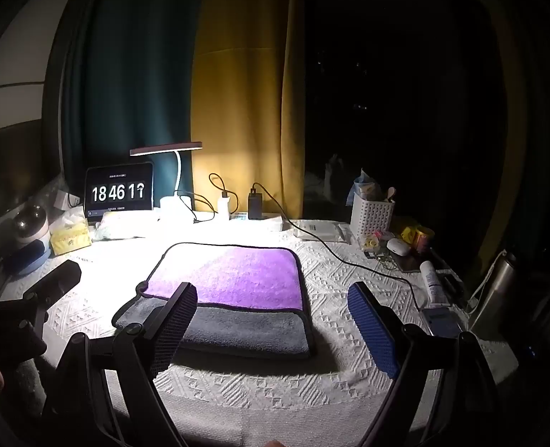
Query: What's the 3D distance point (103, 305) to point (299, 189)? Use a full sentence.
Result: The vector from point (103, 305) to point (299, 189) has a length of 56.8 cm.
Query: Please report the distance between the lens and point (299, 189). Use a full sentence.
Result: From the look of it, point (299, 189) is 63.0 cm from the camera.
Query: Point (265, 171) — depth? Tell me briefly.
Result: The picture puts point (265, 171) at a depth of 60.3 cm.
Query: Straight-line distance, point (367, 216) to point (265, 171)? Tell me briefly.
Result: The straight-line distance between point (367, 216) and point (265, 171) is 30.3 cm.
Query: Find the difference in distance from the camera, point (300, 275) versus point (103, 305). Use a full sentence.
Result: Along the optical axis, point (300, 275) is offset behind point (103, 305) by 15.0 cm.
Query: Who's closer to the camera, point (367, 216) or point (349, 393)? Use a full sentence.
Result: Between point (349, 393) and point (367, 216), the nearer to the camera turns out to be point (349, 393).
